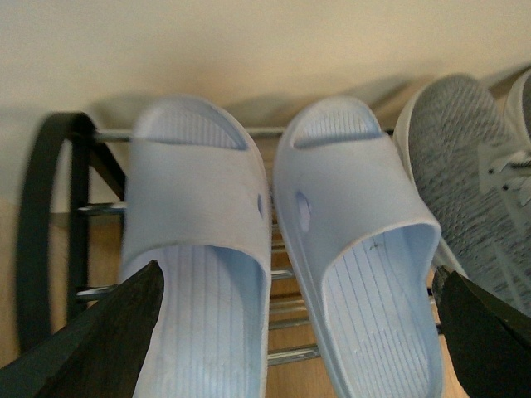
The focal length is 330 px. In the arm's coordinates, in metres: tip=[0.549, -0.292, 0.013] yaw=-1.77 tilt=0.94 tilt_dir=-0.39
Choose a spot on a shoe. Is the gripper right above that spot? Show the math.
Shoe: at (473, 182)
Spot straight below the gripper: (223, 309)
Offset right in the picture ≈ 0.157 m
Offset up in the picture ≈ 0.084 m
Picture right, in the arm's axes = (cos(yaw), sin(yaw)) = (cos(-1.77), sin(-1.77)) = (-0.198, -0.980)
Picture up, in the arm's axes = (-sin(yaw), cos(yaw)) = (0.980, -0.198)
Move = offset right × picture right + offset up × picture up = 0.157 × (-0.198, -0.980) + 0.084 × (0.980, -0.198) = (0.051, -0.170) m
Goal = tip + move = (0.549, -0.292) + (0.051, -0.170) = (0.600, -0.462) m
Length of the move = √(0.051² + (-0.170)²) = 0.177 m
Lined up (within 0.02 m)? 0.177 ≥ 0.02, so no
